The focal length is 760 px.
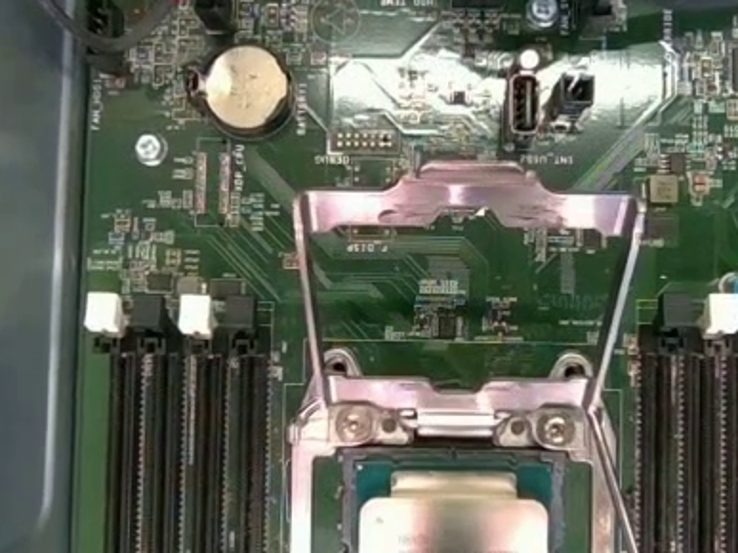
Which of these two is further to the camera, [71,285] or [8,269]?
[71,285]

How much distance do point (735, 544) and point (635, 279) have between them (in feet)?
0.213

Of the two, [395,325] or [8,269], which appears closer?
[8,269]

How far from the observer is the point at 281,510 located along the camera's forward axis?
178 mm

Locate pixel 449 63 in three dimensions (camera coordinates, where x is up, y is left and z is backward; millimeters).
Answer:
(52, -20, -183)

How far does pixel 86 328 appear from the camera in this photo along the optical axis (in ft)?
0.599

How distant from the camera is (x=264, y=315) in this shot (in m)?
0.182

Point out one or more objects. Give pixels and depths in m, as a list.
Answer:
- cpu (462,527): 0.167 m

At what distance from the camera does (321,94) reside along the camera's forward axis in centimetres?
18.5

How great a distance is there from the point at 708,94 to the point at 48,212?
0.158 meters

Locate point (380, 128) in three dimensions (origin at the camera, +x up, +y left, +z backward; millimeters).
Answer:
(36, -3, -183)

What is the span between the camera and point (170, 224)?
0.185m

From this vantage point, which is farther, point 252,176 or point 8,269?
point 252,176

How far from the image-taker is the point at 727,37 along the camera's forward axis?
18.0cm

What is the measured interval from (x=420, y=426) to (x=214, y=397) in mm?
48

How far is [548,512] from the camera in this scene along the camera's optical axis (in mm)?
171

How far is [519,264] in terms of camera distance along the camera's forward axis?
0.588 feet

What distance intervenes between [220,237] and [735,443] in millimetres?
130
